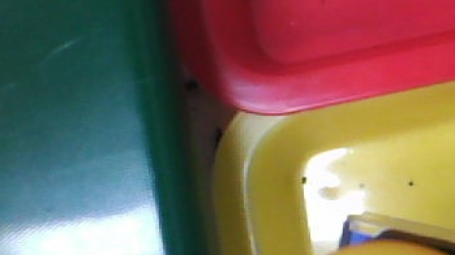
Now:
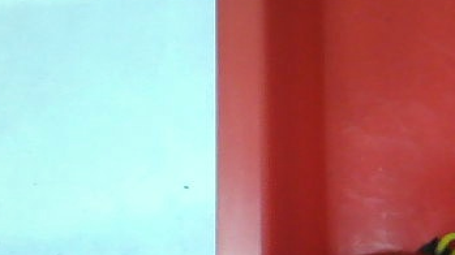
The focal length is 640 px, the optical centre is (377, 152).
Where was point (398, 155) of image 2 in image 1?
out of view
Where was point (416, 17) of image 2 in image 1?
out of view
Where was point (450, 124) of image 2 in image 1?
out of view
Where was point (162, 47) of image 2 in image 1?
out of view
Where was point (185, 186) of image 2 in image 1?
out of view
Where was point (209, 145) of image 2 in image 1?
out of view
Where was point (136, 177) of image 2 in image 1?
out of view
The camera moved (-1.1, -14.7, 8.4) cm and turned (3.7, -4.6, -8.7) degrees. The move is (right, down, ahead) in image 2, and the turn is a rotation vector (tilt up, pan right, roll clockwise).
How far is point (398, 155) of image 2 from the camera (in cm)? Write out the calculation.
Same point in image 1: out of view, so can't triangulate
Depth by eye ≈ 19.4 cm
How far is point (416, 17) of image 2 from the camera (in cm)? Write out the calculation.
Same point in image 1: out of view, so can't triangulate
Depth by eye ≈ 19.9 cm
